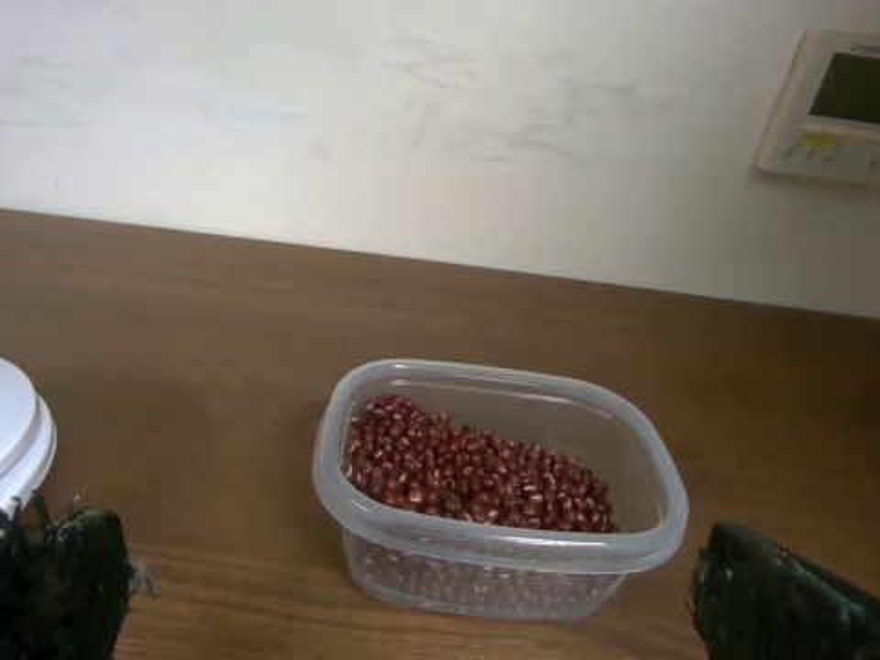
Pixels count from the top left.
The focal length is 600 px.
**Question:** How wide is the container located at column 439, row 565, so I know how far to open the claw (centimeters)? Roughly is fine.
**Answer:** 15 centimeters

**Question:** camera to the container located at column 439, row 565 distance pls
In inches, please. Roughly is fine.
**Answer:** 9 inches

